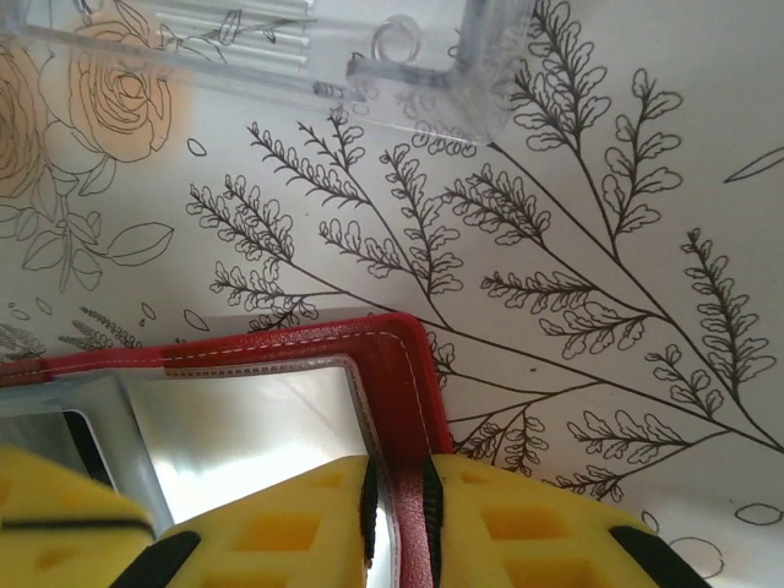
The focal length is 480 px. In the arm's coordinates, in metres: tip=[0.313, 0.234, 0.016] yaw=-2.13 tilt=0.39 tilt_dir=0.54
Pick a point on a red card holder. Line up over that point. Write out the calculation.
Red card holder: at (387, 348)
Where the gripper would land: (404, 470)
Error right in the image ≈ -0.003 m
Error up in the image ≈ 0.025 m
Image right, in the arm's axes = (cos(yaw), sin(yaw)) = (cos(-2.13), sin(-2.13)) = (-0.531, -0.848)
Image up, in the arm's axes = (-sin(yaw), cos(yaw)) = (0.848, -0.531)
Move = error right × image right + error up × image up = -0.003 × (-0.531, -0.848) + 0.025 × (0.848, -0.531) = (0.023, -0.011) m
Goal = tip + move = (0.313, 0.234) + (0.023, -0.011) = (0.336, 0.223) m
Length of the move = √(0.023² + (-0.011)²) = 0.025 m
Lined up to begin with (within 0.02 m)? 0.025 ≥ 0.02, so no
